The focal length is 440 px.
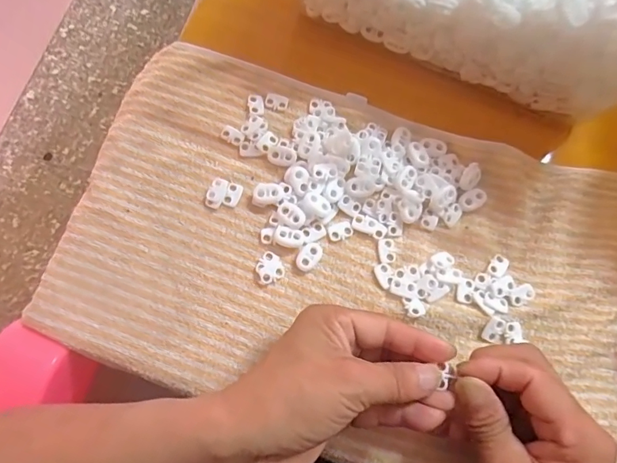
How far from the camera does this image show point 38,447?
226 mm

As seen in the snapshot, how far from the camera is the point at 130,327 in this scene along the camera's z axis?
0.30 m

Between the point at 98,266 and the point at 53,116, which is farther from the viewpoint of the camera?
the point at 53,116

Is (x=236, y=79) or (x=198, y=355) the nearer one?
(x=198, y=355)

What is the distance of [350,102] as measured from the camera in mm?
363

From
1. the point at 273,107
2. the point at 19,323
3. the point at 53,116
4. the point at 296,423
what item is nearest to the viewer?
the point at 296,423

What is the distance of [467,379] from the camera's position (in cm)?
26.1

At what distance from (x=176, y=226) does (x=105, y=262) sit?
56mm

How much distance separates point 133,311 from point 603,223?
0.36 m

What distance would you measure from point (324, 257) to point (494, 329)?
13.1 cm

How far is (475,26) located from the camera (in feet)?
1.00

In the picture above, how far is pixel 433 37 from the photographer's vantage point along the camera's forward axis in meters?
0.34

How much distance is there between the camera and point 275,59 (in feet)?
1.41

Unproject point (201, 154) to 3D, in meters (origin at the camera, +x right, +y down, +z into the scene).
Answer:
(-0.084, -0.060, 0.340)

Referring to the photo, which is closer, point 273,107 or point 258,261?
point 258,261

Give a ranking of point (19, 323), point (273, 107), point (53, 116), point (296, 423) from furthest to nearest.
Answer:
point (53, 116) → point (273, 107) → point (19, 323) → point (296, 423)

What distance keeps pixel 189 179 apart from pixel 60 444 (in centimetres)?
19.1

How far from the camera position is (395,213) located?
1.108 ft

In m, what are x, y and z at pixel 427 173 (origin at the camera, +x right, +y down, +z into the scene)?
(0.092, -0.046, 0.348)

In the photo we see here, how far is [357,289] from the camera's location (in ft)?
1.06

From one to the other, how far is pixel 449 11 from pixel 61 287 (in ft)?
1.08

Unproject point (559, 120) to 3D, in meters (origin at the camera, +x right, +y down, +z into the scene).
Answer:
(0.203, -0.090, 0.369)

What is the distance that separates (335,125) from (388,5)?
92 millimetres
